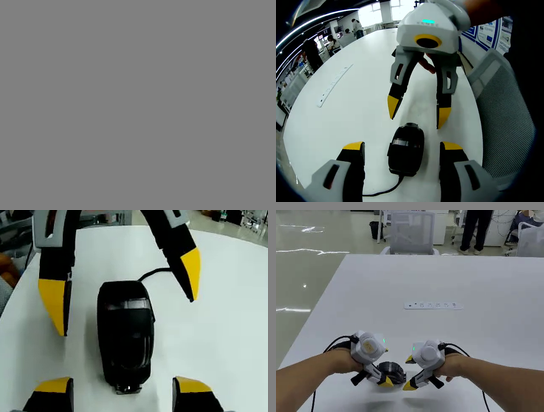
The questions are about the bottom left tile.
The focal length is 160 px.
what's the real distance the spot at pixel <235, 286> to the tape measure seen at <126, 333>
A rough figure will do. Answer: About 286 millimeters.
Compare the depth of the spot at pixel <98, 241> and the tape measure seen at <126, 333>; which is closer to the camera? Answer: The tape measure seen at <126, 333>.
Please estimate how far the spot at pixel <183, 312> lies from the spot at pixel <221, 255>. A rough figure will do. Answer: About 269 millimeters.
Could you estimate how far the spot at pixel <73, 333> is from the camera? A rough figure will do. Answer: About 189 millimeters.
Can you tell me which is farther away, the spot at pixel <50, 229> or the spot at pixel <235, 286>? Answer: The spot at pixel <235, 286>.
